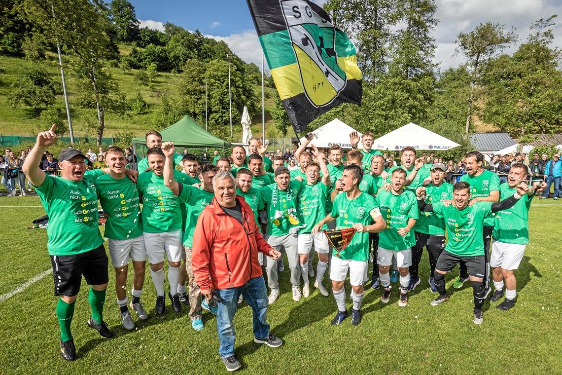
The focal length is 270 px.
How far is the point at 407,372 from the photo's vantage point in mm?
3289

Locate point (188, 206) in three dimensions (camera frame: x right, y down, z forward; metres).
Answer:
(-1.41, 0.30, 4.19)

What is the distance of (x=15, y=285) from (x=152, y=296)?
2.70 metres

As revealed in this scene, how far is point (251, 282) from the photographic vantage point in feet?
10.9

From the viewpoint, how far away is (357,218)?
153 inches

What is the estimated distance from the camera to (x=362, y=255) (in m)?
3.90

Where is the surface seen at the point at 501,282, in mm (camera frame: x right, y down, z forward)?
(3831, 1651, 4777)

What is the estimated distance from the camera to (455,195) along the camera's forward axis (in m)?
4.20

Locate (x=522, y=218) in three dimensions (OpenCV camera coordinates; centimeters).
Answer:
(384, 49, 436)

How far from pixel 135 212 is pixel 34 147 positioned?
1547mm

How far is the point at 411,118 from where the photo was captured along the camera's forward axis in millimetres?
20562

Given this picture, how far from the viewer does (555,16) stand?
822 inches

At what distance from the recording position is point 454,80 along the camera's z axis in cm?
4319

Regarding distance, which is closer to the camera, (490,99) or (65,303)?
(65,303)

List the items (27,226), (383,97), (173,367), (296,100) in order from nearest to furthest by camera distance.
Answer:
(173,367)
(296,100)
(27,226)
(383,97)

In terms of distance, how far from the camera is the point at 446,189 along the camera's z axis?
520cm

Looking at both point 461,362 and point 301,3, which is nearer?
point 461,362

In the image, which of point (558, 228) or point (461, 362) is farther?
point (558, 228)

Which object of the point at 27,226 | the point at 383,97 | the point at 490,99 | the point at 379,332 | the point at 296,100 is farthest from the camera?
the point at 490,99

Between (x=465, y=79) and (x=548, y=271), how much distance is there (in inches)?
1066

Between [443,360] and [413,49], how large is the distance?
2217cm

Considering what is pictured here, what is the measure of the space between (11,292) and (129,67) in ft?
264

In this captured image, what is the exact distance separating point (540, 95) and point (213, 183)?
2699 centimetres
